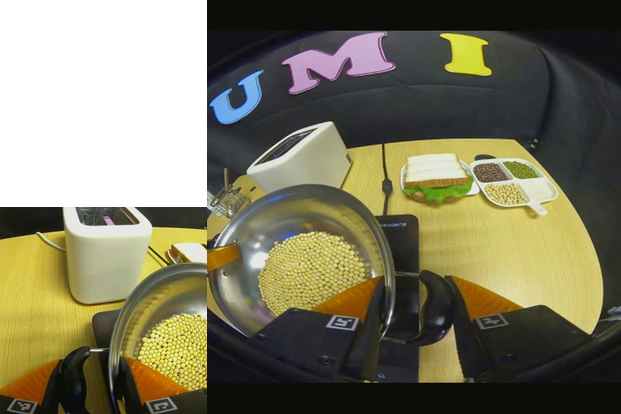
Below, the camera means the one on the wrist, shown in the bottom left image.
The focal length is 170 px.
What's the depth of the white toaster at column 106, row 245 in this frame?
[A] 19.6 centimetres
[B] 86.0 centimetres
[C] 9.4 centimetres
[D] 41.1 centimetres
A
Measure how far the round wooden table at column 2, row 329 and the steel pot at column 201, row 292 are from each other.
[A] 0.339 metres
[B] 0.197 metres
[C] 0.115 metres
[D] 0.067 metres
A
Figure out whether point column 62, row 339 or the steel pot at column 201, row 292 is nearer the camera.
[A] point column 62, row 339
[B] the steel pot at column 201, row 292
B
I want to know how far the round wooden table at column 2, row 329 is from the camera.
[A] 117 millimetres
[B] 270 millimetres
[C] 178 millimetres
B
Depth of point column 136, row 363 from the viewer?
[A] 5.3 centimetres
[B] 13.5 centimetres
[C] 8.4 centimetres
B
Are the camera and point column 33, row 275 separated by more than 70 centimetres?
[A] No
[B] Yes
A
